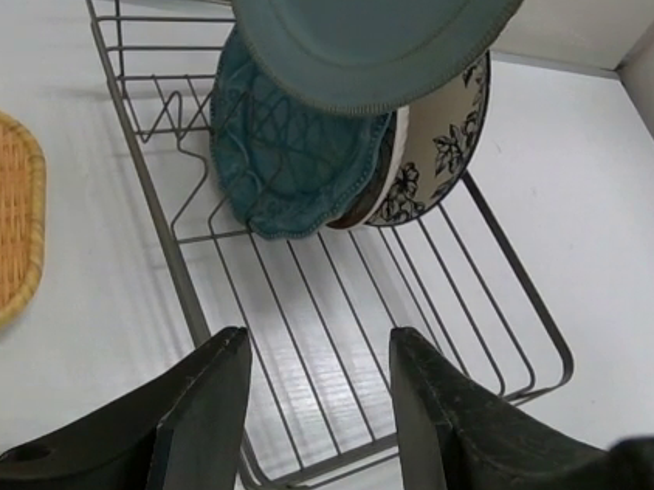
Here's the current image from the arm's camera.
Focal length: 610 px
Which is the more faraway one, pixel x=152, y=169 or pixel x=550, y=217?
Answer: Pixel x=550, y=217
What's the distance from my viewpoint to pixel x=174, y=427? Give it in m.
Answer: 0.085 metres
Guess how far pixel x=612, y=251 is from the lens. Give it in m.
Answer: 0.687 metres
